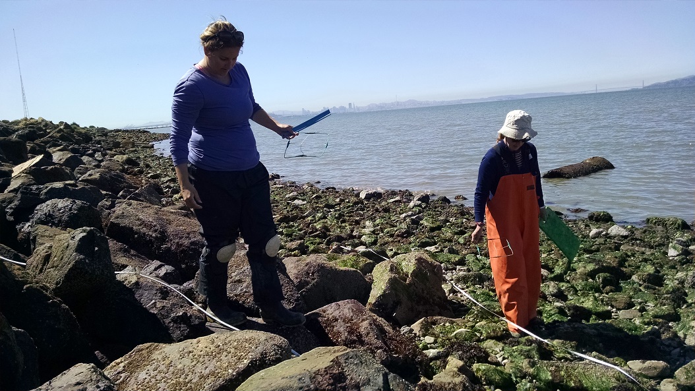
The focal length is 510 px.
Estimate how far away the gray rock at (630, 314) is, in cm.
521.9
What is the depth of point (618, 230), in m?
8.75
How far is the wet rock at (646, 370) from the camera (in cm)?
390.4
